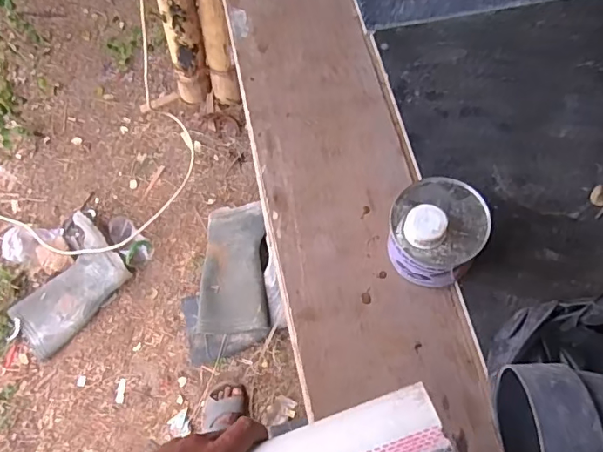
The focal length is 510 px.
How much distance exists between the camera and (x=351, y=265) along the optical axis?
0.634 metres

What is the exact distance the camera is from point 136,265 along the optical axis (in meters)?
1.500

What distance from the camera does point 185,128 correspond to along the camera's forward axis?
1630 mm

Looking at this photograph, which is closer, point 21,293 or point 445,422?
point 445,422

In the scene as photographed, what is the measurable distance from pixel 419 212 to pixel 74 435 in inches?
48.65

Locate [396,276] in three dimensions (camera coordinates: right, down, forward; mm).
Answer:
(113, 61, 629)

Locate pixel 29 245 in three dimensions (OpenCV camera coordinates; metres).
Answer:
(-0.831, 0.058, 1.499)

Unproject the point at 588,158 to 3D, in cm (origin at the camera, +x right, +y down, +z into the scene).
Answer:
(36.8, -8.8, 68.7)

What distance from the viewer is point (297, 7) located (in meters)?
0.785

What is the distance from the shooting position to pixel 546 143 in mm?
692

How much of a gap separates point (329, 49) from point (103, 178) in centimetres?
111.0

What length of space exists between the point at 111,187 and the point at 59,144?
25.7 cm

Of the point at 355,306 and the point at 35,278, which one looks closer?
the point at 355,306

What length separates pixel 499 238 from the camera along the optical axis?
64.4 centimetres

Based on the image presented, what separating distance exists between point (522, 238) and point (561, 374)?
0.321 m

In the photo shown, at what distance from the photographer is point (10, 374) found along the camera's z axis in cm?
140.4

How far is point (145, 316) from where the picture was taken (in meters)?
1.454

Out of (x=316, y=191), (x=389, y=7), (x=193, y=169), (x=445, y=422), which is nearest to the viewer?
(x=445, y=422)

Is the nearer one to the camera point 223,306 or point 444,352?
point 444,352

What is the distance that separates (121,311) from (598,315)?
4.161ft

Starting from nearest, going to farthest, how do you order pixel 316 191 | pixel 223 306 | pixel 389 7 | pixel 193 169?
1. pixel 316 191
2. pixel 389 7
3. pixel 223 306
4. pixel 193 169

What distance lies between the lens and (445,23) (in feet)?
2.520

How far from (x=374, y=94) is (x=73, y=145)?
128.4 centimetres
